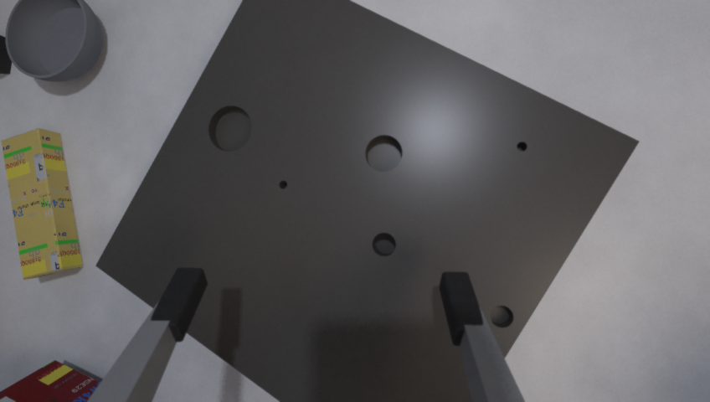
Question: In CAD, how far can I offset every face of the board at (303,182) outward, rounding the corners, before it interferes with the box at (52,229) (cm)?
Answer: approx. 2.4 centimetres

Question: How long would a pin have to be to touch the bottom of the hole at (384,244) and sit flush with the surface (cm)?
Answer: approx. 1.3 centimetres

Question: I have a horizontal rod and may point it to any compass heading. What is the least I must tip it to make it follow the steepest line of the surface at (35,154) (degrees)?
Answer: approx. 0°

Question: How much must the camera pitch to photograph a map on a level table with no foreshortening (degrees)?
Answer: approx. 10°

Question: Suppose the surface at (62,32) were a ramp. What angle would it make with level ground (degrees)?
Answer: approx. 0°

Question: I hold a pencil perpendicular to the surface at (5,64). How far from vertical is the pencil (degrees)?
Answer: approx. 90°

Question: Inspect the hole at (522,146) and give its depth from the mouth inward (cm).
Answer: approx. 0.6 centimetres

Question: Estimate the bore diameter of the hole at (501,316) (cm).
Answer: approx. 1.0 centimetres

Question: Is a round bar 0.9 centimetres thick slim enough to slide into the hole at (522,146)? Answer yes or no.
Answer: no

